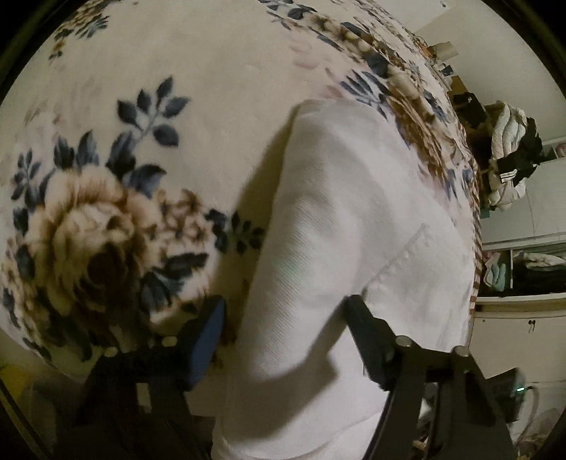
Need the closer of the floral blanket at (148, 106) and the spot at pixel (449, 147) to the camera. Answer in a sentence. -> Of the floral blanket at (148, 106) and the spot at pixel (449, 147), the one in front from the camera's view is the floral blanket at (148, 106).
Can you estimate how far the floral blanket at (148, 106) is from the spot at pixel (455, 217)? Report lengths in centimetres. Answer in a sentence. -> The vector from the spot at pixel (455, 217) to the floral blanket at (148, 106) has a length of 39.4 centimetres.
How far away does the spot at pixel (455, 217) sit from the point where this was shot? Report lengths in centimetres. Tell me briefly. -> The spot at pixel (455, 217) sits 26.0 centimetres from the camera.
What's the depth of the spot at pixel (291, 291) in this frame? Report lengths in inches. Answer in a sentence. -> Seen from the camera, the spot at pixel (291, 291) lies at a depth of 4.3 inches.
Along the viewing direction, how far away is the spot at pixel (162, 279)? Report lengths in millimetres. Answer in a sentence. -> Looking through the camera, the spot at pixel (162, 279) is about 113 millimetres away.
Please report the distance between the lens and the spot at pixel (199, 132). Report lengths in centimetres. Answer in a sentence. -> The camera is separated from the spot at pixel (199, 132) by 11.7 centimetres.
